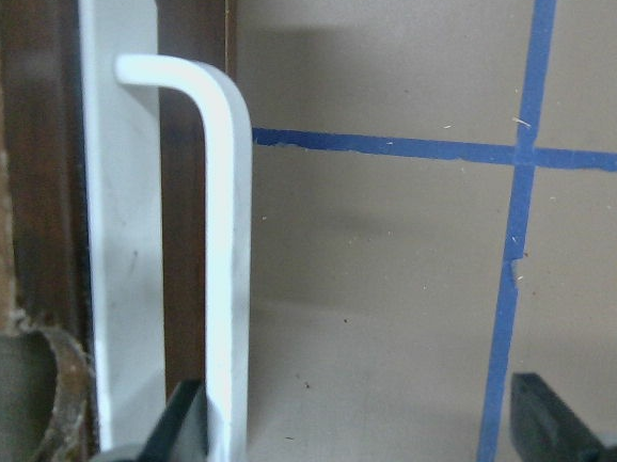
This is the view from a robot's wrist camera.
(1) Tell me the sideways offset of the white bar handle @ (228, 249) relative to the end effector. Answer in cm. A rough figure will do. Just the number. Use signs: + is left.
Solution: +4
(2) From the wrist camera's point of view, how high or low is the white bar handle @ (228, 249) relative to the gripper's aim? Answer in cm. A rough figure will do. Just the number. Count up as positive.
Solution: +5
